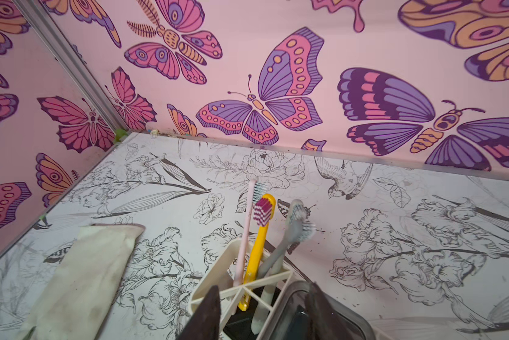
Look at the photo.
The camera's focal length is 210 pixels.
Question: How far is the toothbrush @ x=265, y=206 from my fingertips in centimetres? Tell me briefly.
Answer: The gap from the gripper tips to the toothbrush @ x=265, y=206 is around 7.3 cm.

